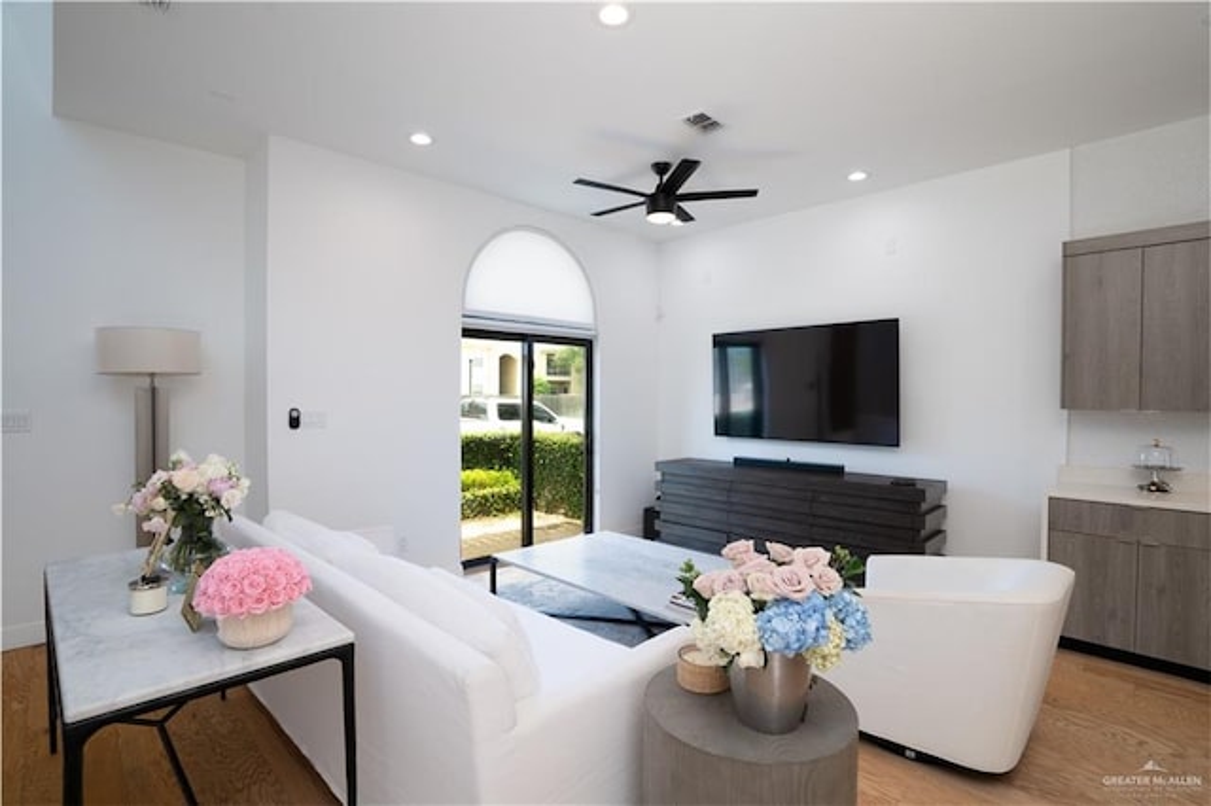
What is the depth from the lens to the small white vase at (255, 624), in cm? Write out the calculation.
Opposite edges: (217, 636), (293, 621)
True span parallel to the image plane ≈ 19.8 cm
Span in pixels = √((293 - 217)² + (636 - 621)²) = 77 px
Focal length ≈ 590 px
Distance = focal length × true span / span in pixels = 590 × 19.8 / 77 = 151.7 cm
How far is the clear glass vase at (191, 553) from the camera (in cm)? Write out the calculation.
Opposite edges: (169, 578), (230, 520)
True span parallel to the image plane ≈ 26.7 cm
Span in pixels = √((230 - 169)² + (578 - 520)²) = 84 px
Distance = focal length × true span / span in pixels = 590 × 26.7 / 84 = 187.5 cm
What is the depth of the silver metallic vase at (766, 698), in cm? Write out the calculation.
Opposite edges: (729, 683), (813, 683)
True span parallel to the image plane ≈ 19.9 cm
Span in pixels = 813 - 729 = 84 px
Distance = focal length × true span / span in pixels = 590 × 19.9 / 84 = 139.8 cm
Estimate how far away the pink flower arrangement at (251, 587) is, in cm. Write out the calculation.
Opposite edges: (195, 591), (310, 577)
True span parallel to the image plane ≈ 29.4 cm
Span in pixels = √((310 - 195)² + (591 - 577)²) = 116 px
Distance = focal length × true span / span in pixels = 590 × 29.4 / 116 = 149.5 cm
